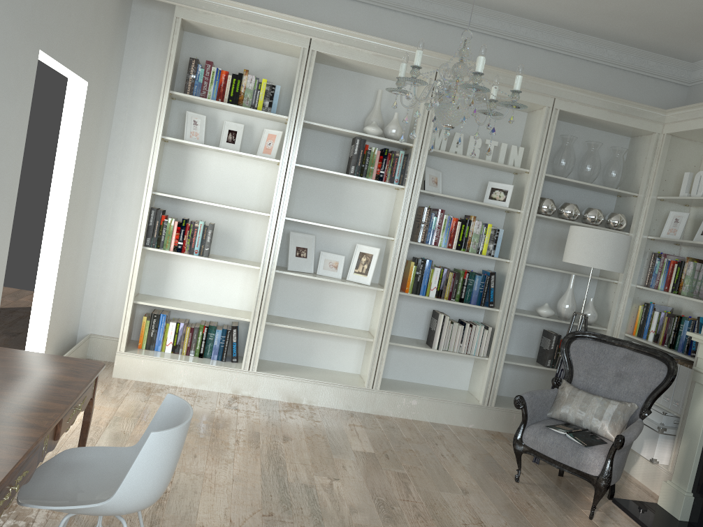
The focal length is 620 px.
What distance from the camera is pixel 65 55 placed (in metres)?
3.38

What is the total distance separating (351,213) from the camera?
5.07 meters

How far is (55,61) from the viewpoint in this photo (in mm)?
3294

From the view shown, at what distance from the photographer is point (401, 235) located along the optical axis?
476 centimetres

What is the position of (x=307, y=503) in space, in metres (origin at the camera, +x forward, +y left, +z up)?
(3.21, 0.23, -1.24)

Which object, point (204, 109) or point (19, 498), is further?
point (204, 109)

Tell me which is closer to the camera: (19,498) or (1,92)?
(19,498)

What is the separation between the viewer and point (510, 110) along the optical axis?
17.0ft

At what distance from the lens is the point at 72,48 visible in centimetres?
347

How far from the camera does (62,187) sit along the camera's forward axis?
393 cm

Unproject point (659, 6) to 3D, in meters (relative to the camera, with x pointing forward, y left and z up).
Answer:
(4.32, -2.14, 1.79)

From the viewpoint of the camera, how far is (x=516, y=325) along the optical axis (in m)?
5.41

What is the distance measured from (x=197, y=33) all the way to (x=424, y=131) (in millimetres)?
1887

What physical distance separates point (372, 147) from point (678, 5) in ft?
7.57

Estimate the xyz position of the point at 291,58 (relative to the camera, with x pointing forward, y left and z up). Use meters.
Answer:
(4.86, 0.47, 1.61)

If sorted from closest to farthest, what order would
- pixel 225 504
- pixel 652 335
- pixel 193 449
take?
pixel 225 504 → pixel 193 449 → pixel 652 335

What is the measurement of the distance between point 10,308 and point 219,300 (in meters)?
2.39

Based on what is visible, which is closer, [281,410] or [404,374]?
[281,410]

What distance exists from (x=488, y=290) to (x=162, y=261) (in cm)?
261

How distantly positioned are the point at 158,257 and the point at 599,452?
3.43m

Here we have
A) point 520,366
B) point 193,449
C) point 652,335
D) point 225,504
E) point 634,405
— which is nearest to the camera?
point 225,504

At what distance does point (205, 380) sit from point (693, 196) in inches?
155

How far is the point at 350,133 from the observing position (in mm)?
4733
